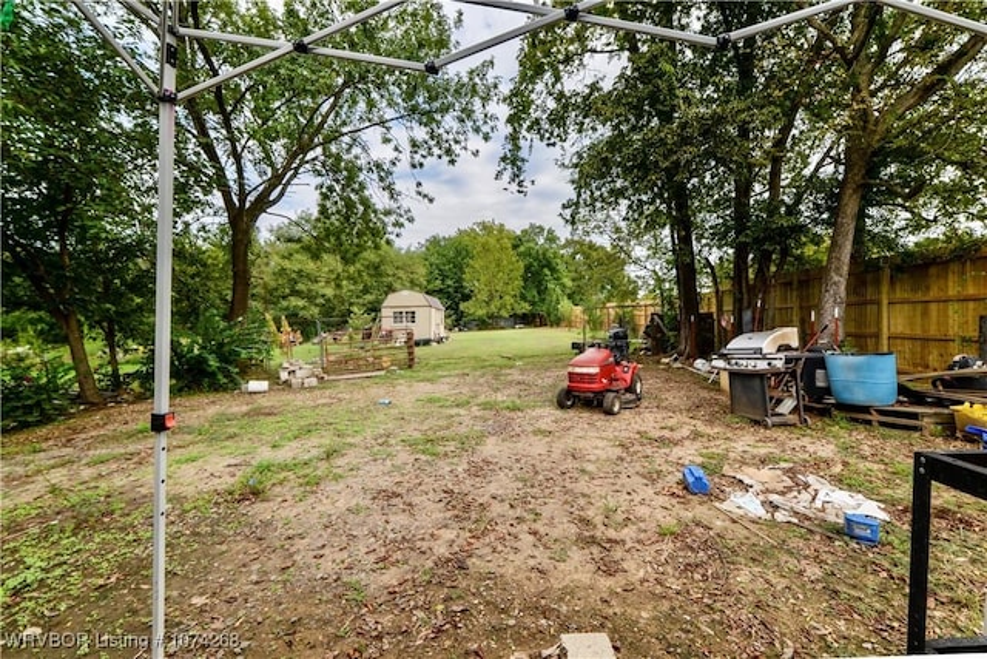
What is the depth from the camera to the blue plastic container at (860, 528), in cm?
248.4
